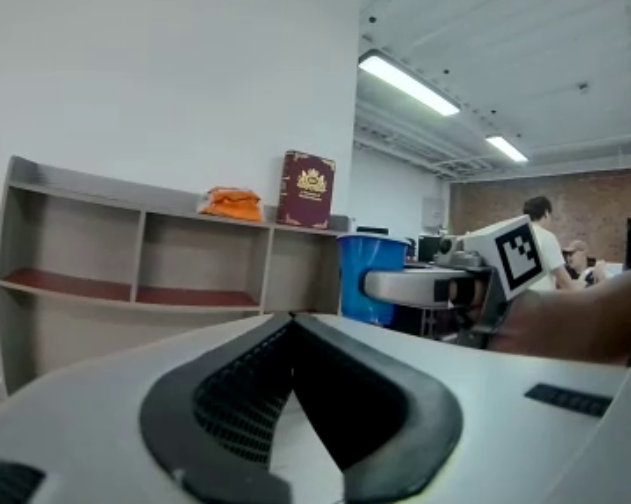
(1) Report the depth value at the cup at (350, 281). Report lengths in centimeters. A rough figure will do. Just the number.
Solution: 25
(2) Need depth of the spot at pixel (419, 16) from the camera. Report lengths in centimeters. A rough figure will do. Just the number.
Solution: 144
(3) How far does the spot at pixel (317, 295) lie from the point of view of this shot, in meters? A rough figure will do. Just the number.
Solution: 0.91
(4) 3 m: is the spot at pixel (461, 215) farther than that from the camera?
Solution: Yep.
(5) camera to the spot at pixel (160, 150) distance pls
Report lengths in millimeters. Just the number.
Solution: 592
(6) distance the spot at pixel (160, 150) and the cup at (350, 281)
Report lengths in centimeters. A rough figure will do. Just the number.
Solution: 63
